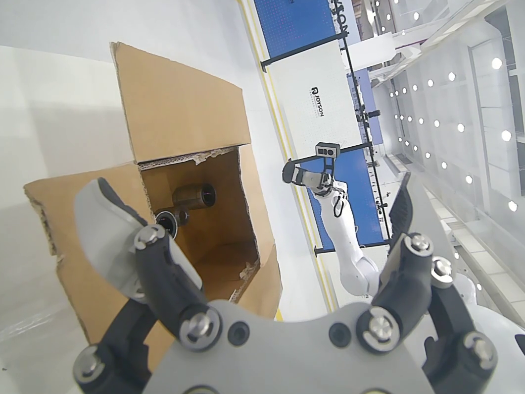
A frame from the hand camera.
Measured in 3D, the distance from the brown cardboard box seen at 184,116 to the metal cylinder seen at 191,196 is 20.3 cm.
